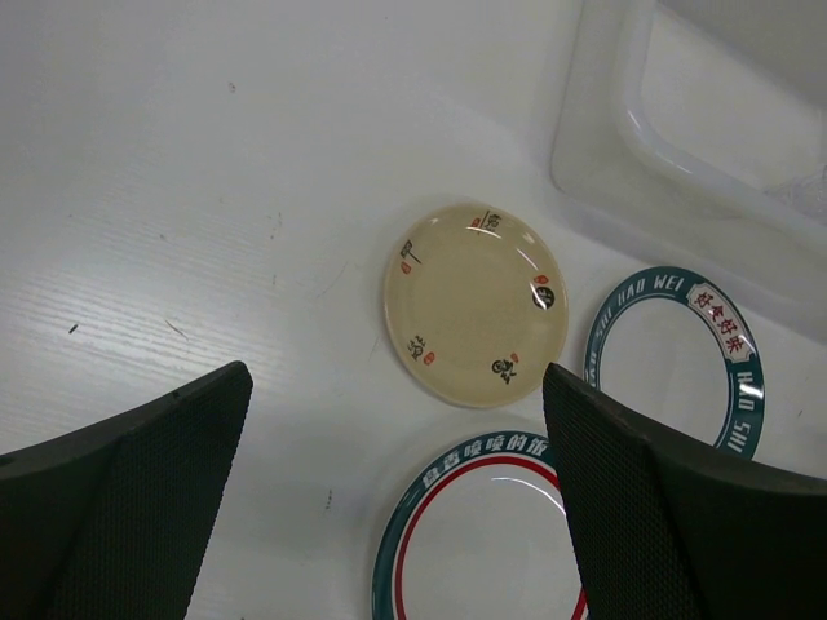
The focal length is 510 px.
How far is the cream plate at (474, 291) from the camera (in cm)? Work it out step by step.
Physical size ~ 15.1 cm
Edges: (475, 204), (475, 406)
Apparent size = 406 - 204 = 202 px
Depth = focal length * physical size / apparent size = 510 * 15.1 / 202 = 38.1 cm
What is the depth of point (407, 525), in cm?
33.4
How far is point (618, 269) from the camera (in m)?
0.443
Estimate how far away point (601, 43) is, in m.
0.378
